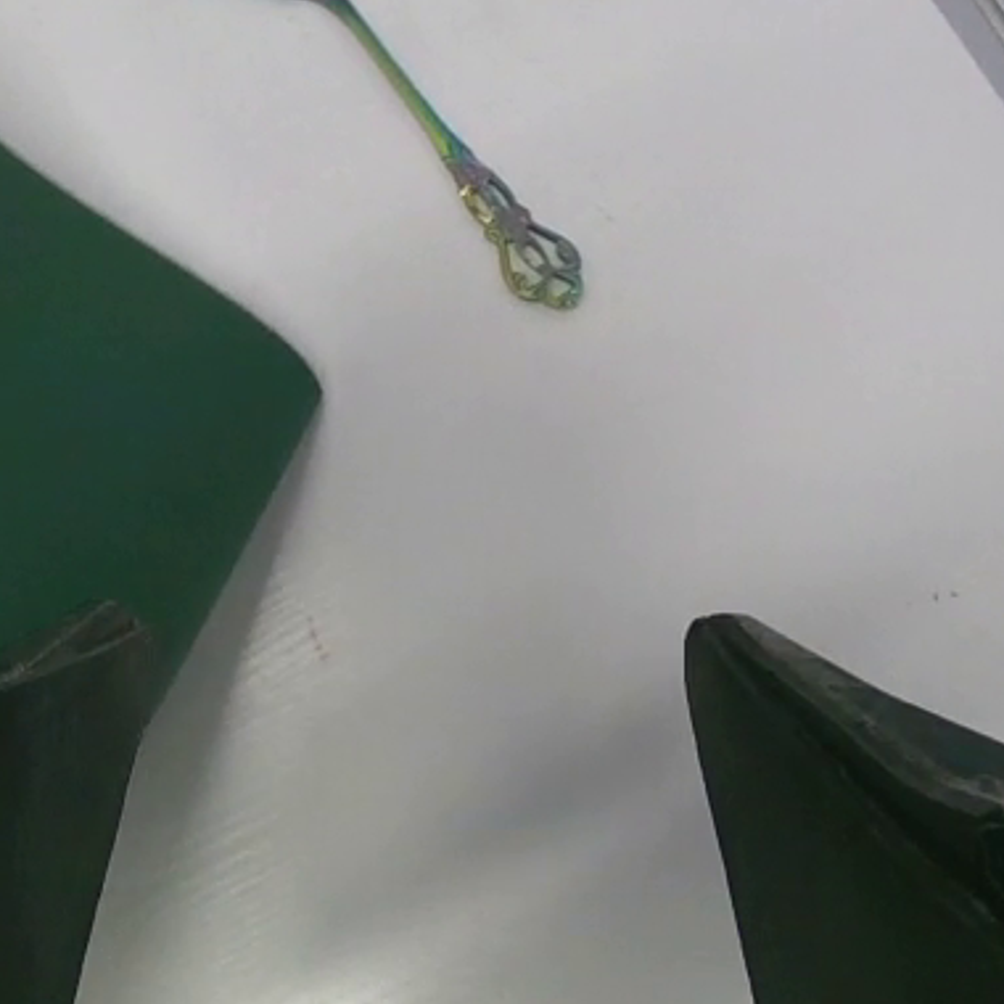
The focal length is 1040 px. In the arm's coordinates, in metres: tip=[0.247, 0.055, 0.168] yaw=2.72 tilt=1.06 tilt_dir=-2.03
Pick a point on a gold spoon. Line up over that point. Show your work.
Gold spoon: at (392, 64)
Going straight down, the gripper lands at: (394, 673)
Offset right in the picture: about -0.004 m
Offset up in the picture: about 0.201 m
Picture right, in the arm's axes = (cos(yaw), sin(yaw)) = (cos(2.72), sin(2.72)) = (-0.912, 0.409)
Picture up, in the arm's axes = (-sin(yaw), cos(yaw)) = (-0.409, -0.912)
Move = offset right * picture right + offset up * picture up = -0.004 * (-0.912, 0.409) + 0.201 * (-0.409, -0.912) = (-0.079, -0.185) m
Target = tip + move = (0.247, 0.055) + (-0.079, -0.185) = (0.168, -0.130) m
Length of the move = sqrt((-0.079)^2 + (-0.185)^2) = 0.201 m
Lined up before moving (within 0.02 m)? 0.201 >= 0.02, so no
